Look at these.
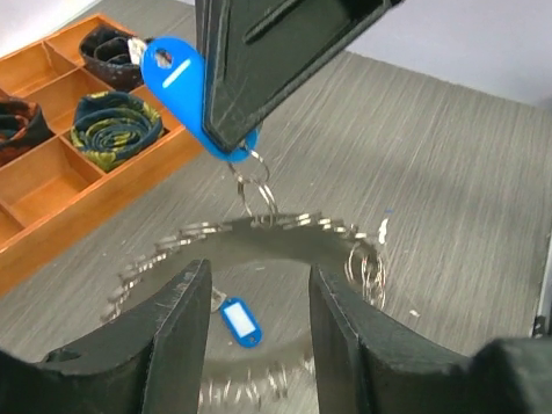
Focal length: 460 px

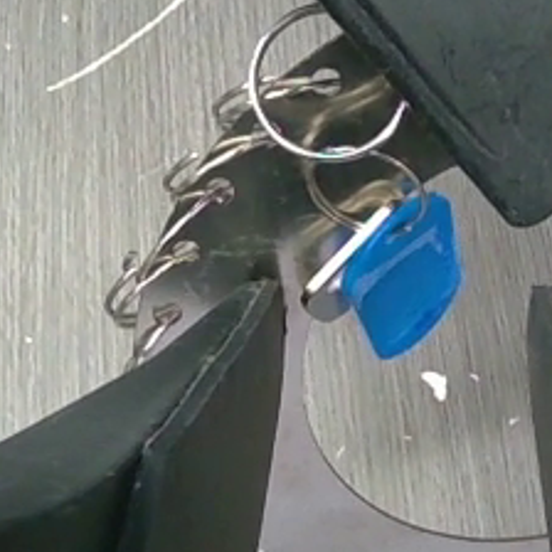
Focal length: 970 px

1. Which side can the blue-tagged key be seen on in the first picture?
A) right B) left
B
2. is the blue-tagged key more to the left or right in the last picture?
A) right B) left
A
